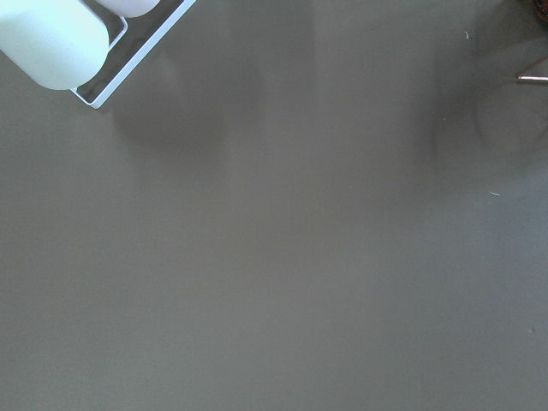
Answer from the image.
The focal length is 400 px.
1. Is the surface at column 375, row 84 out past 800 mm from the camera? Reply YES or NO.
NO
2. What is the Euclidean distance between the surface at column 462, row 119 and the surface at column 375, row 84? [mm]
about 95 mm
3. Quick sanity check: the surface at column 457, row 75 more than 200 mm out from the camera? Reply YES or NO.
YES
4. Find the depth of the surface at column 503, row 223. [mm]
about 399 mm
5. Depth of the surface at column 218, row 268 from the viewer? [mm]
about 401 mm
